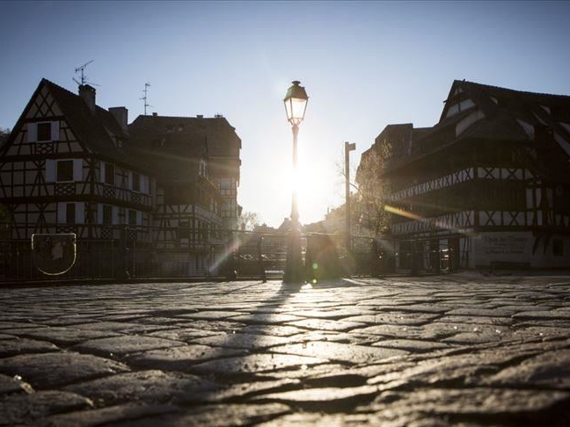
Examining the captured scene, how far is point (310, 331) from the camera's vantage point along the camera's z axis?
3.94 m

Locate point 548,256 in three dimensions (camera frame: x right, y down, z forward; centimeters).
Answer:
(1454, 236, 2978)

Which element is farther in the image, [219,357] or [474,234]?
[474,234]

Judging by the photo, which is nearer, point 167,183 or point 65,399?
point 65,399

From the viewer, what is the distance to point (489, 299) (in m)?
6.58

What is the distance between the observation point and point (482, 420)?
1640mm

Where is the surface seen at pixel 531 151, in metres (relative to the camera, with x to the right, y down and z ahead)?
(13.92, -3.50, 30.50)

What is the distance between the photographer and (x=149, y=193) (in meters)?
37.1

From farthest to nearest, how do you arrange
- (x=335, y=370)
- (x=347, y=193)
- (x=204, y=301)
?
(x=347, y=193), (x=204, y=301), (x=335, y=370)

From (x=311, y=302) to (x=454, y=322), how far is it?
8.40 ft

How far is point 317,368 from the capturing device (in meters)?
2.61

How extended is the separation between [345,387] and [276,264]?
56.6 ft

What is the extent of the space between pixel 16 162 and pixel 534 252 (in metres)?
28.6

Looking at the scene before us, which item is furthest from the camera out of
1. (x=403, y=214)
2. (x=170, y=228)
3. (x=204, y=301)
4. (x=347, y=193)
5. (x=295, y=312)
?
(x=403, y=214)

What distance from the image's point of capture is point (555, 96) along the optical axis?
119ft

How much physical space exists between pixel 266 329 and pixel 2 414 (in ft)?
7.45

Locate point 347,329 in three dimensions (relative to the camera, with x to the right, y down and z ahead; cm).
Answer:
(46, 84, 397)

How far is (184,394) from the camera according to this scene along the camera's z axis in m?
2.22

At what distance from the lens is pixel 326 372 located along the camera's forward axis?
98.0 inches

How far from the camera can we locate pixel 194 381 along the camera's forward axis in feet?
7.97

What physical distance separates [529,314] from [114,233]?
29002 millimetres

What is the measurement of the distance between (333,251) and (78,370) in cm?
1138
